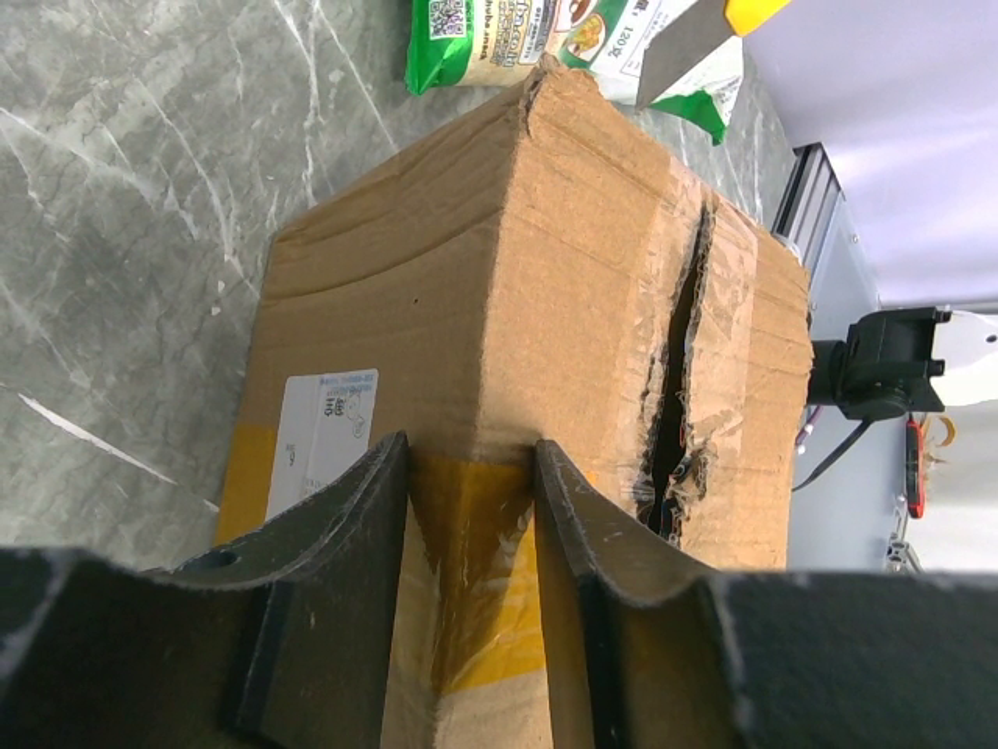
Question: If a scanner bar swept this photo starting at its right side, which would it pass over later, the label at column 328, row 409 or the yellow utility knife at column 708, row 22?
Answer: The label

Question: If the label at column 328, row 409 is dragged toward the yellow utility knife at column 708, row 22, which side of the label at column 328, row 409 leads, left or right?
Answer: Right

